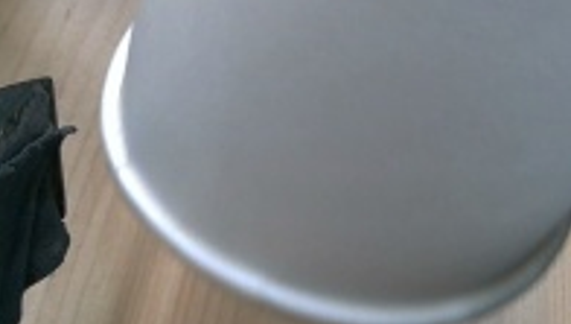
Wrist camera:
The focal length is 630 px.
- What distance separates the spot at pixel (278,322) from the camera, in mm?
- Roughly 179 millimeters from the viewpoint.
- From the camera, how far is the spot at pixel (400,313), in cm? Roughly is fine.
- Maybe 9 centimeters.
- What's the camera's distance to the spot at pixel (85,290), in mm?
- The camera is 167 millimeters from the spot at pixel (85,290).
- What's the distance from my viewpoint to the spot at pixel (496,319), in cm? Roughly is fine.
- Close to 20 centimeters.
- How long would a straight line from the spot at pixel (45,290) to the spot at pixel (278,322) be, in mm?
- Looks like 63 millimeters.
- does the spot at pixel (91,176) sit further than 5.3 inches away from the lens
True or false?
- True.
